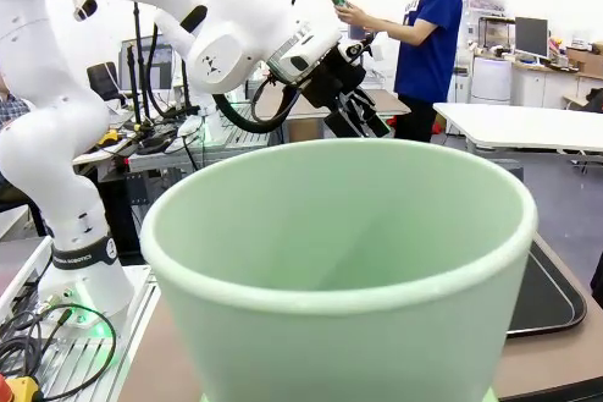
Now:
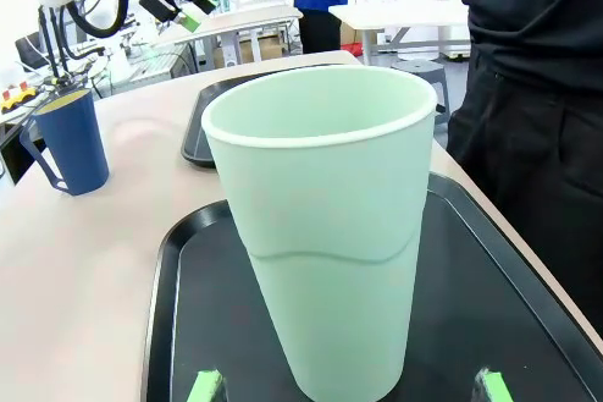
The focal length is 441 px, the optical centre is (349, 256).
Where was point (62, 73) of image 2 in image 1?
[144, 119]
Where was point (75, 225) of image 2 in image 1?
hidden
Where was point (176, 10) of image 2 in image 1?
[362, 135]
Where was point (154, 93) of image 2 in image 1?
hidden
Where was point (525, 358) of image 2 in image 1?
out of view
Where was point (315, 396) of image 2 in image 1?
out of view
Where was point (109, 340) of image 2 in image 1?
out of view
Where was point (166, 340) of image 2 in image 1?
out of view
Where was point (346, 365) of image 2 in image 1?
out of view
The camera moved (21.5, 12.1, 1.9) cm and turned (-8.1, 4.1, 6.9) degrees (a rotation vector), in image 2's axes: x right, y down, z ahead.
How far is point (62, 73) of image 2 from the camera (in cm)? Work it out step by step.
In image 1: (144, 119)
Lens distortion: too large to triangulate
Estimated depth: about 182.7 cm
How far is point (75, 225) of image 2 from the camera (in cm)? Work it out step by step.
In image 1: hidden, so can't triangulate
Estimated depth: about 42.1 cm
